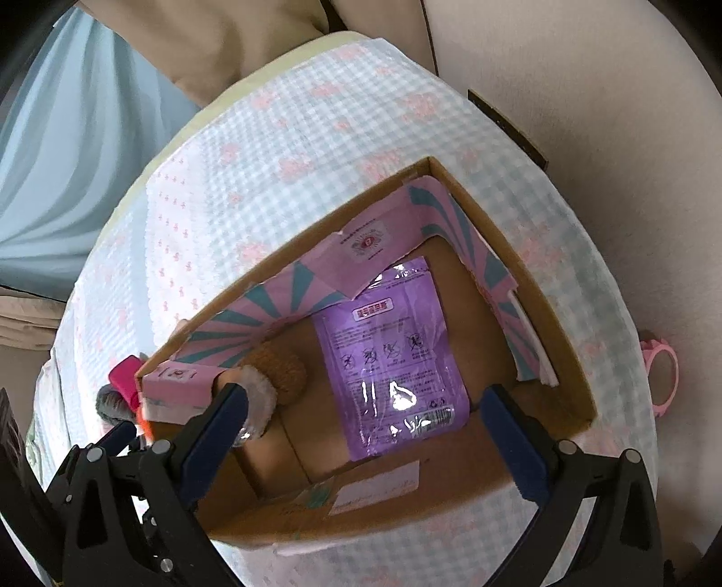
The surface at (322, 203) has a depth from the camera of 260 mm.
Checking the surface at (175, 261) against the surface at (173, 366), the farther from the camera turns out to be the surface at (175, 261).
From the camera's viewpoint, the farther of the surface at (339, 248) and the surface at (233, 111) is the surface at (233, 111).
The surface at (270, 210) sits 282 mm from the camera.
